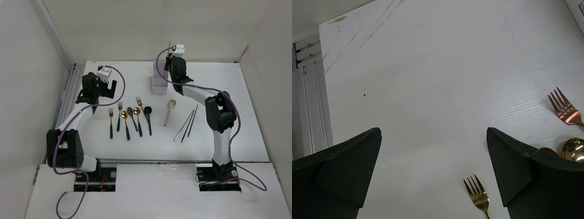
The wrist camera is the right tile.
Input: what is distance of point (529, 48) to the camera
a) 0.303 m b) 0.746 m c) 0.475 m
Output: a) 0.303 m
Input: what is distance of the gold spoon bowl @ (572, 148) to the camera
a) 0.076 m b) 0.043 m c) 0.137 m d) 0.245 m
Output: d) 0.245 m
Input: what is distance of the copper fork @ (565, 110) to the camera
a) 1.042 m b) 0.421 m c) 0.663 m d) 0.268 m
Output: d) 0.268 m
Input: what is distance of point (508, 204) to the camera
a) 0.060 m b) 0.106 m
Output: b) 0.106 m
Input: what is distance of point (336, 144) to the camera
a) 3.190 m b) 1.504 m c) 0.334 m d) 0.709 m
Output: c) 0.334 m
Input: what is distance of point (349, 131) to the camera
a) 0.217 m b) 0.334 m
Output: b) 0.334 m
